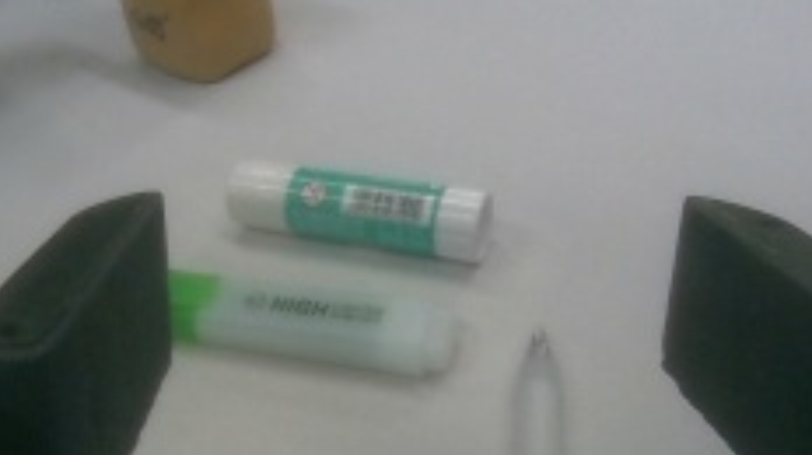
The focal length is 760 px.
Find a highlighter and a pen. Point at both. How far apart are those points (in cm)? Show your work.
Highlighter: at (362, 330), depth ≈ 22.9 cm
Pen: at (537, 390), depth ≈ 21.1 cm
Difference in the image plane ≈ 5.0 cm
Depth difference = 22.9 - 21.1 = 1.8 cm
Total distance = √(difference in the image plane² + depth difference²) = √(5.0² + 1.8²) = 5.3 cm
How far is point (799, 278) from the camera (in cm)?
7.8
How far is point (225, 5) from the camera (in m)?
0.39
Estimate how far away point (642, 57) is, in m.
0.37
